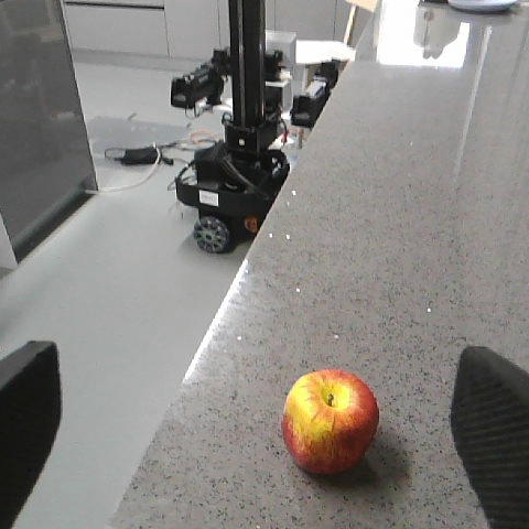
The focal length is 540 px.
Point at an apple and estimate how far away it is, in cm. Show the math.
Location: (331, 413)
Edges: (282, 421), (378, 421)
Size in pixels = 378 − 282 = 96 px
Actual size ≈ 7.2 cm
Depth = focal length × actual size / size in pixels = 540 × 7.2 / 96 = 40.5 cm
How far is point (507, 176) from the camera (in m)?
0.838
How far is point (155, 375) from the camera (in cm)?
162.2
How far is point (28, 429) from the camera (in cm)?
10.1
